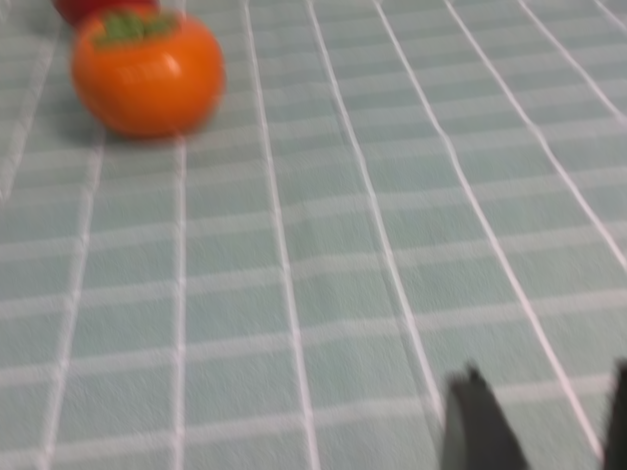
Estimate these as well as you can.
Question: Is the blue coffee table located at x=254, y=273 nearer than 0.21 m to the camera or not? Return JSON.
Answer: {"estimate": false}

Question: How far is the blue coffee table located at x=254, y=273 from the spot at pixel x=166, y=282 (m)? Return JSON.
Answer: {"estimate_m": 0.041}

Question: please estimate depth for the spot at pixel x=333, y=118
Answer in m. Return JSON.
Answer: {"estimate_m": 0.421}

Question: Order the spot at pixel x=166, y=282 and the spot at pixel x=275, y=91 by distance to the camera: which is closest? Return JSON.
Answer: {"estimate": "spot at pixel x=166, y=282"}

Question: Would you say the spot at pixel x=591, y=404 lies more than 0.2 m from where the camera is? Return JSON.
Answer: {"estimate": true}

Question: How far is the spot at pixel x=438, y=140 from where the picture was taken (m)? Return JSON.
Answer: {"estimate_m": 0.397}

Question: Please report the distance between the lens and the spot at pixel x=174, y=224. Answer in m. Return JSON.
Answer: {"estimate_m": 0.355}

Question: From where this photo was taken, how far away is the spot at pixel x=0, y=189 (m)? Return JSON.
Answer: {"estimate_m": 0.390}

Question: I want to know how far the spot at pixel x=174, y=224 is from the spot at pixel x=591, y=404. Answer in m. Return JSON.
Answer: {"estimate_m": 0.204}

